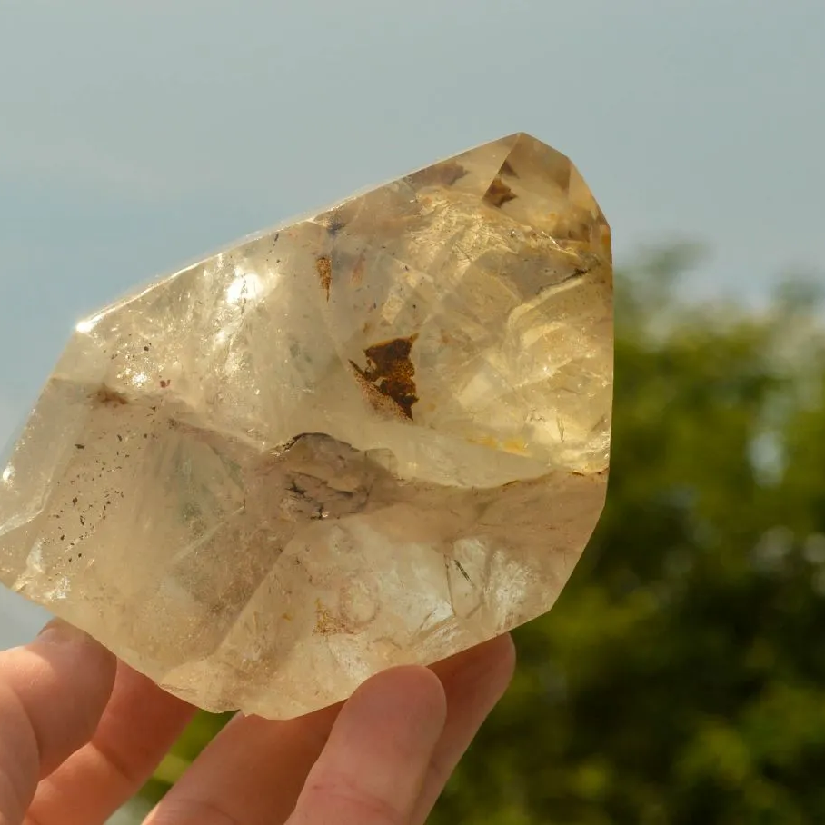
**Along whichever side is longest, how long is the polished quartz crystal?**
That's around 10.0 centimeters.

